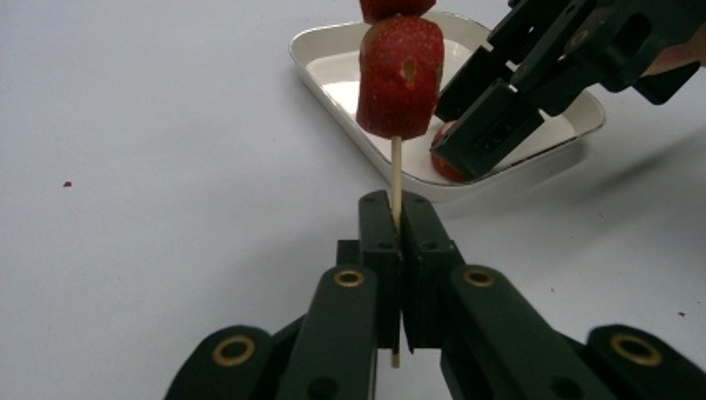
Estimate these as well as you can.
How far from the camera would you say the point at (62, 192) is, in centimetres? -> 15 centimetres
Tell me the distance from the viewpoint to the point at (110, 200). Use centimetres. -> 15 centimetres
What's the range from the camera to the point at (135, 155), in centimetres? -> 17 centimetres
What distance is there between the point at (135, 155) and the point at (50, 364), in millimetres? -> 94 millimetres
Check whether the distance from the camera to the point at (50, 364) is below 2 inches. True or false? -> false
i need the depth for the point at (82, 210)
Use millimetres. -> 146 millimetres
